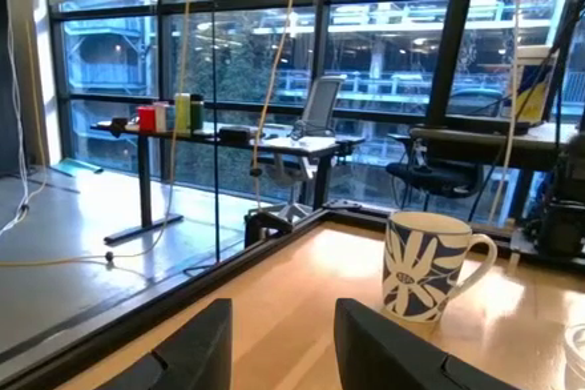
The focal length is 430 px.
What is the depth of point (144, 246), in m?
2.87
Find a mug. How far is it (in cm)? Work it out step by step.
Location: (431, 240)
Edges: (437, 320), (442, 216)
Size in the image = sqrt((442 - 437)^2 + (320 - 216)^2) = 104 px
True size ≈ 11.6 cm
Distance from the camera = focal length * true size / size in the image = 430 * 11.6 / 104 = 48.0 cm
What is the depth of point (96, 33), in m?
4.06
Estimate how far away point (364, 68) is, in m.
3.08
